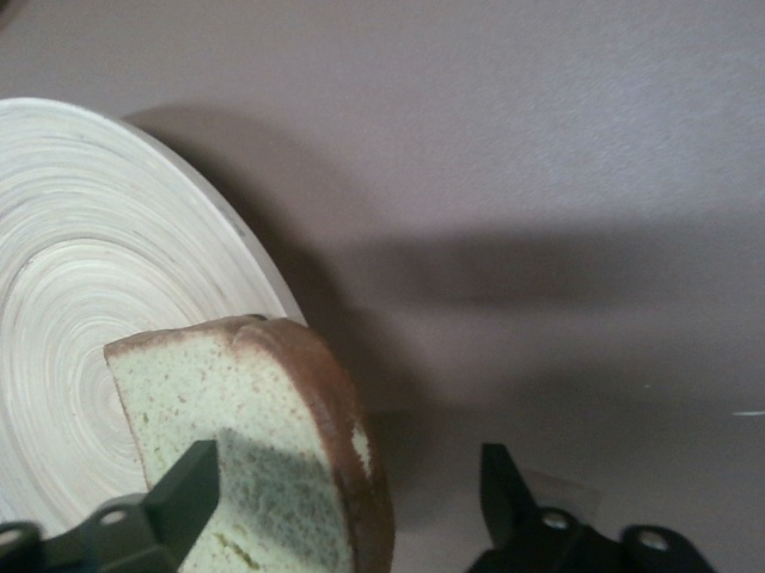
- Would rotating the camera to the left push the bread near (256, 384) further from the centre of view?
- no
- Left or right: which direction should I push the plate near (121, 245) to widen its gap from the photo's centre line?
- left
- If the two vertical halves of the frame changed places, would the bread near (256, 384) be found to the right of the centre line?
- yes
